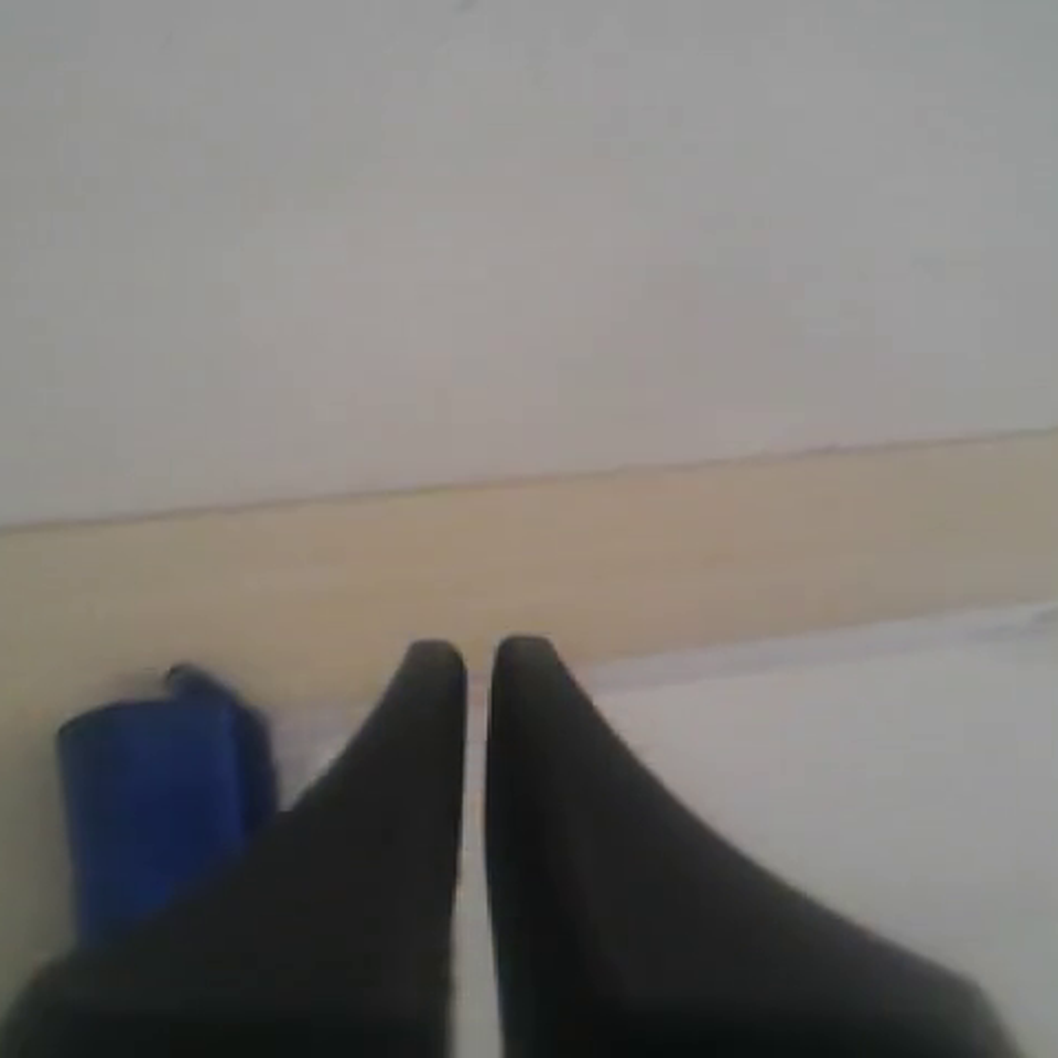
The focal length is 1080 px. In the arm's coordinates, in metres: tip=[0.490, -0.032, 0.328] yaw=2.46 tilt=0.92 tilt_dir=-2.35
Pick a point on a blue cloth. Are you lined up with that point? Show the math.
Blue cloth: at (153, 805)
Going straight down, the gripper lands at: (370, 1040)
Offset right in the image ≈ -0.087 m
Offset up in the image ≈ 0.074 m
Image right, in the arm's axes = (cos(yaw), sin(yaw)) = (cos(2.46), sin(2.46)) = (-0.777, 0.630)
Image up, in the arm's axes = (-sin(yaw), cos(yaw)) = (-0.630, -0.777)
Move = offset right × image right + offset up × image up = -0.087 × (-0.777, 0.630) + 0.074 × (-0.630, -0.777) = (0.021, -0.112) m
New position = tip + move = (0.490, -0.032) + (0.021, -0.112) = (0.511, -0.144) m
Distance to move = √(0.021² + (-0.112)²) = 0.114 m
Lined up (within 0.02 m)? 0.114 ≥ 0.02, so no
